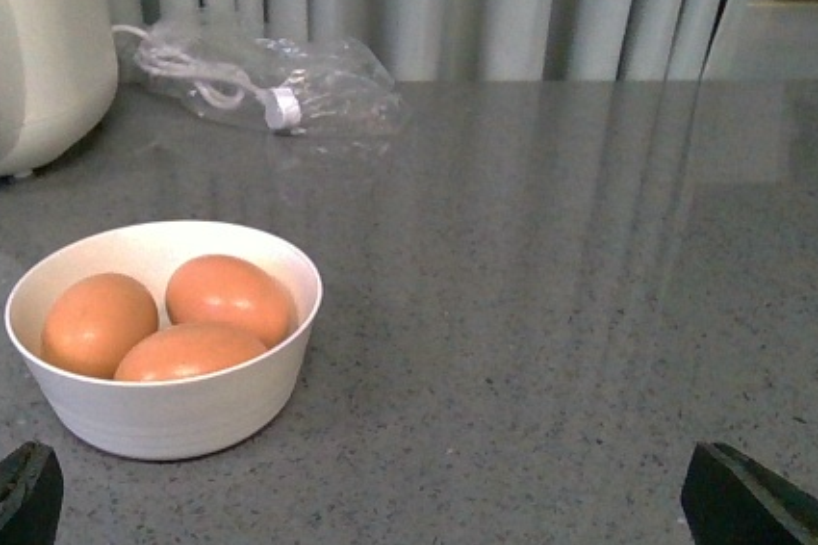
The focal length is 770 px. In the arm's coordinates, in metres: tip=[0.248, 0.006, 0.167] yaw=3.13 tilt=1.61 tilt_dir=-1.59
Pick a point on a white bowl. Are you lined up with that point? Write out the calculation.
White bowl: at (176, 418)
Going straight down, the gripper lands: below the image
Gap right in the image ≈ -0.049 m
Gap up in the image ≈ 0.126 m
Image right, in the arm's axes = (cos(yaw), sin(yaw)) = (cos(3.13), sin(3.13)) = (-1.000, 0.012)
Image up, in the arm's axes = (-sin(yaw), cos(yaw)) = (-0.012, -1.000)
Move = gap right × image right + gap up × image up = -0.049 × (-1.000, 0.012) + 0.126 × (-0.012, -1.000) = (0.047, -0.127) m
Target = tip + move = (0.248, 0.006) + (0.047, -0.127) = (0.295, -0.121) m
Length of the move = √(0.047² + (-0.127)²) = 0.135 m
Lined up (within 0.02 m)? 0.135 ≥ 0.02, so no
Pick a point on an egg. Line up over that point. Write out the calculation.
Egg: at (214, 287)
Going straight down, the gripper lands: below the image
Gap right in the image ≈ -0.042 m
Gap up in the image ≈ 0.194 m
Image right, in the arm's axes = (cos(yaw), sin(yaw)) = (cos(3.13), sin(3.13)) = (-1.000, 0.012)
Image up, in the arm's axes = (-sin(yaw), cos(yaw)) = (-0.012, -1.000)
Move = gap right × image right + gap up × image up = -0.042 × (-1.000, 0.012) + 0.194 × (-0.012, -1.000) = (0.040, -0.195) m
Target = tip + move = (0.248, 0.006) + (0.040, -0.195) = (0.288, -0.189) m
Length of the move = √(0.040² + (-0.195)²) = 0.199 m
Lined up before moving (within 0.02 m)? 0.199 ≥ 0.02, so no
